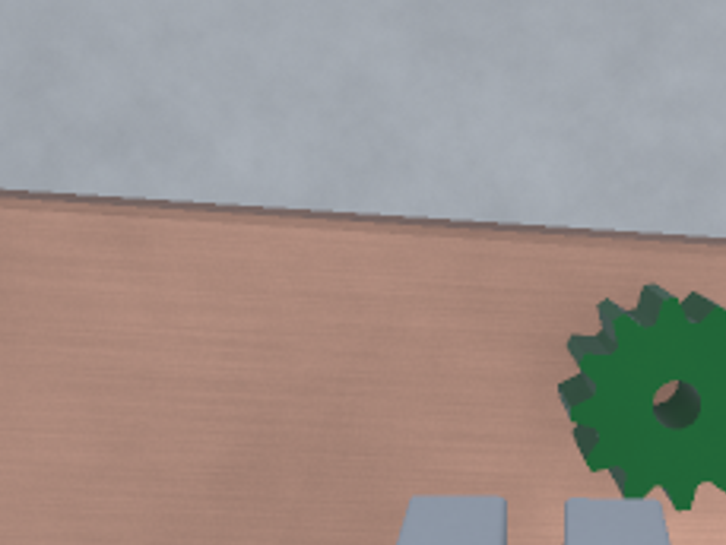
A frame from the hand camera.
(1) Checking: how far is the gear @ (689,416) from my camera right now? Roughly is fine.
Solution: 9 inches
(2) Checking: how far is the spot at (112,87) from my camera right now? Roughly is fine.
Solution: 41 inches
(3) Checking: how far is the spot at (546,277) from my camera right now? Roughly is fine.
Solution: 10 inches
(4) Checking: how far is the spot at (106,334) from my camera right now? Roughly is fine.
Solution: 10 inches
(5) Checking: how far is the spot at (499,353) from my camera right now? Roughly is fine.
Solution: 10 inches
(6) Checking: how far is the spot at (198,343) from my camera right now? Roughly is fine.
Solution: 10 inches
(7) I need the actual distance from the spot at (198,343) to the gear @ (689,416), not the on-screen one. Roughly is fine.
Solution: 4 inches
